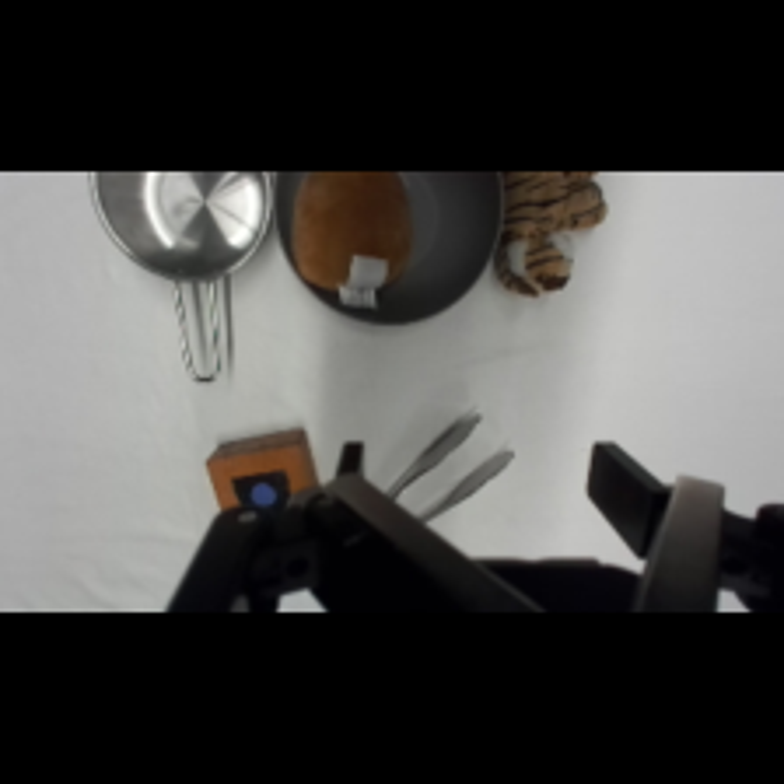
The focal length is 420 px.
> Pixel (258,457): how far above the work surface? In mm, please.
about 36 mm
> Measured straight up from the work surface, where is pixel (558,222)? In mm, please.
about 55 mm
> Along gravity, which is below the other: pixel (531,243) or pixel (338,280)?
pixel (531,243)
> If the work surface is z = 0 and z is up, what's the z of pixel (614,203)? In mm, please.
about 0 mm
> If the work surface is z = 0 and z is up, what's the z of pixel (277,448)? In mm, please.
about 33 mm
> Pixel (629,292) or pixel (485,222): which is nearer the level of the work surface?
pixel (629,292)
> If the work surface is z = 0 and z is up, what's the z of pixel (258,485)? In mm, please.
about 37 mm
